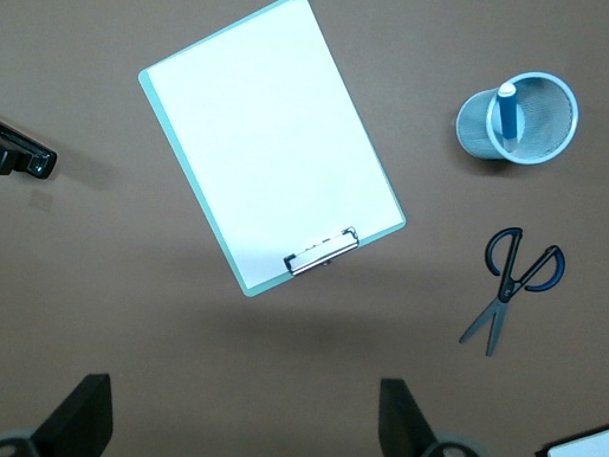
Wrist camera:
1. Where does the clipboard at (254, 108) lie vertically with respect to the gripper's line of approach, according to the wrist camera in cm?
up 15.1
2. How far ahead along the tool axis is the clipboard from the TCP in cm? Number only.
41.2
